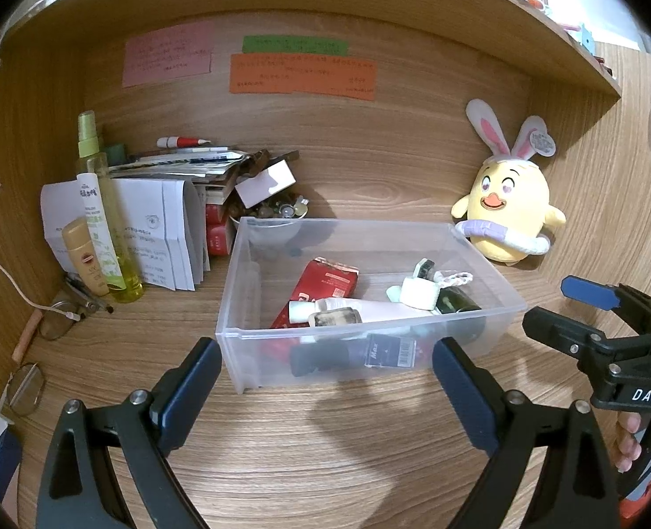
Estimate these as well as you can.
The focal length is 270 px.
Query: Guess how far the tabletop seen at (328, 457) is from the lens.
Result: 158 millimeters
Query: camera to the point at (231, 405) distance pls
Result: 186 millimeters
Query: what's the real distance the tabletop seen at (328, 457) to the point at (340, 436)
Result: 19 millimeters
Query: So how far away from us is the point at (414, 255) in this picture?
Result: 341 millimeters
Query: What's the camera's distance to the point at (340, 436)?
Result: 173 millimeters
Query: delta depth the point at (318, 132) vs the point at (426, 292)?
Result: 117 millimeters
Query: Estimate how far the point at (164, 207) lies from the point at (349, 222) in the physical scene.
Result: 199 millimeters
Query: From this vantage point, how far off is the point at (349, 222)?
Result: 298 millimeters
